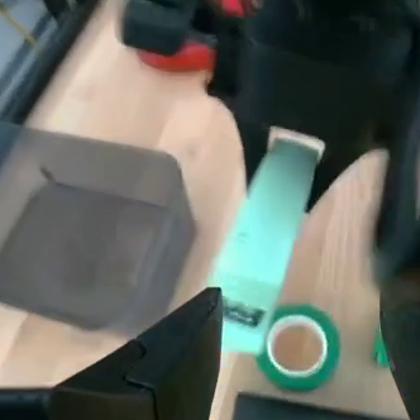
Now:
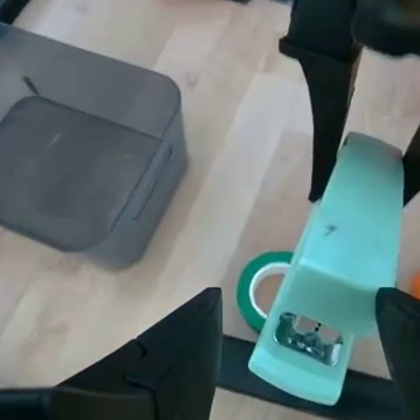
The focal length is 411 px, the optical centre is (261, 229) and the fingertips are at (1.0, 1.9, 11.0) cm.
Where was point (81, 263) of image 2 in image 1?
[104, 338]
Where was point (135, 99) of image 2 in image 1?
[141, 175]
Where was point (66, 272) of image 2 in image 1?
[91, 349]
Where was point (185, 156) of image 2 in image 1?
[192, 222]
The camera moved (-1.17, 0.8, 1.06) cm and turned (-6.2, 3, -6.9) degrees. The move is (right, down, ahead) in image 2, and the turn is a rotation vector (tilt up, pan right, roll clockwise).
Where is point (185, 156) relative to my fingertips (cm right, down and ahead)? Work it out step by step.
Same point in image 1: (192, 222)
Lens distortion: small
Without the rotation = (192, 222) rotated by (6.2, -3, 6.9) degrees = (173, 167)
Disparity in x = 173 − 185 = -12 px
Pixels from centre = 173 − 261 = -88 px
Depth = (focal length × move right − pixels from centre × move ahead) / disparity = (411 × (-1.17) − (-88) × 1.06) / (-12) = (-480.87 − (-93.28)) / (-12) = -387.59 / (-12) = 32.3 cm
Right of the camera = (x − centre x) × depth / focal length = (185 − 261) × 32.3 / 411 = -6.0 cm
Down from the camera = (y − centre y) × depth / focal length = (156 − 229) × 32.3 / 411 = -5.7 cm
From the fingertips = (right, down, depth) − fingertips = (-6.0, -5.7, 32.3) − (1.0, 1.9, 11.0) = (-7.0, -7.6, 21.3) cm
Would the fingertips close on that exact spot? no
